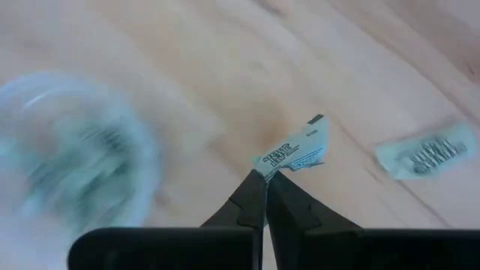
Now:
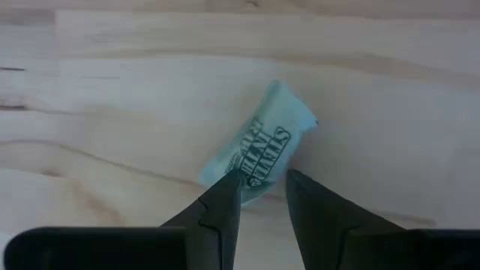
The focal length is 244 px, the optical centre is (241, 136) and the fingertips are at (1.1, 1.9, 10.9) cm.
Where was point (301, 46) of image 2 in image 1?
out of view
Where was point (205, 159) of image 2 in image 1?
[386, 139]
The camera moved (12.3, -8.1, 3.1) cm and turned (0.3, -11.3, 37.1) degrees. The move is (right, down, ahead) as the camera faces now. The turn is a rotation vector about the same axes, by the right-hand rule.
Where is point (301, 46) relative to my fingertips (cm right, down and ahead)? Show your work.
In image 1: out of view, so can't triangulate
Estimated depth ~ 9.7 cm
Right of the camera = (x - centre x) * depth / focal length = (301 - 241) * 9.7 / 244 = 2.4 cm
Down from the camera = (y - centre y) * depth / focal length = (46 - 136) * 9.7 / 244 = -3.6 cm
Offset = (right, down, depth) - fingertips = (2.4, -3.6, 9.7) - (1.1, 1.9, 10.9) = (1.3, -5.5, -1.2) cm
If I closed now, would that point be between the fingertips? no
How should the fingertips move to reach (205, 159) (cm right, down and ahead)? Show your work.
In image 1: (386, 139)
Lens distortion: small
With the camera's turn undone = (386, 139) rotated by (-0.3, 11.3, -37.1) degrees = (424, 23)
Parallax in x = 424 - 205 = 219 px
Pixels from centre = 424 - 241 = 183 px
Depth = (focal length * move right - pixels from centre * move ahead) / parallax = (244 * 12.3 - 183 * 3.1) / 219 = (3001.2 - 567.3) / 219 = 2433.9 / 219 = 11.1 cm
Right of the camera = (x - centre x) * depth / focal length = (205 - 241) * 11.1 / 244 = -1.6 cm
Down from the camera = (y - centre y) * depth / focal length = (159 - 136) * 11.1 / 244 = 1.0 cm
Offset = (right, down, depth) - fingertips = (-1.6, 1.0, 11.1) - (1.1, 1.9, 10.9) = (-2.7, -0.9, 0.2) cm
If I closed now, would that point be between the fingertips? maybe
